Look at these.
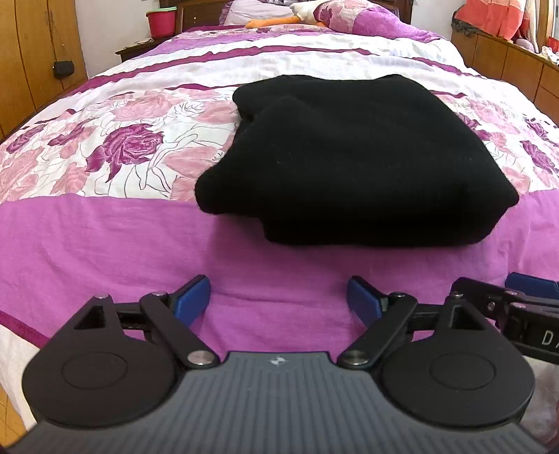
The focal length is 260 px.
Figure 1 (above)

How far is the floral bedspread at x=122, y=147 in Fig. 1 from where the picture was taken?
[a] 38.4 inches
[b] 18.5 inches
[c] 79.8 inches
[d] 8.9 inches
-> d
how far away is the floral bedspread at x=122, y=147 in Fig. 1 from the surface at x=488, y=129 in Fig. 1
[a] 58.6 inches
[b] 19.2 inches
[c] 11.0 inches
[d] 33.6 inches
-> b
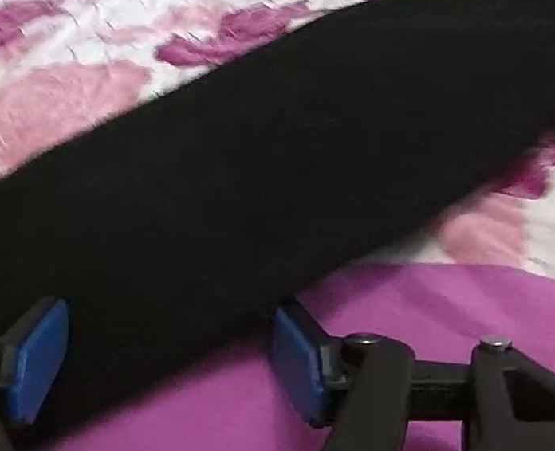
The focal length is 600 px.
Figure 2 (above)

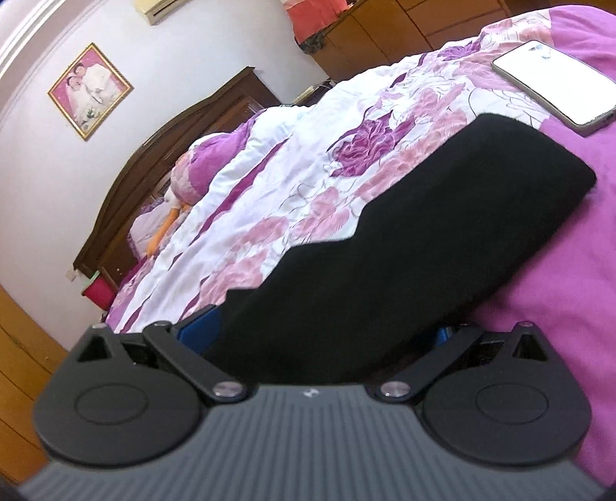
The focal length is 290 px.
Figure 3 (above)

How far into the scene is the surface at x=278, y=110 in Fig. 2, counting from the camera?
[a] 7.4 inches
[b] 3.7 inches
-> a
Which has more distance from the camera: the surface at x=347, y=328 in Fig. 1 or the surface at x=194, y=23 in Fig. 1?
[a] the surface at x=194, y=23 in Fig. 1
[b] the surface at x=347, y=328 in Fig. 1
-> a
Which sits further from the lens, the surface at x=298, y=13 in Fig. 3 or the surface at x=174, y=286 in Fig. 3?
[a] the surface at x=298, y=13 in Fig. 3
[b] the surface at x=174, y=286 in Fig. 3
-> a
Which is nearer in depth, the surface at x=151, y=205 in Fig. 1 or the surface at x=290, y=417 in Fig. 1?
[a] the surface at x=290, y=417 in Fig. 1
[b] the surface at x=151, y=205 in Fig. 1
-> a
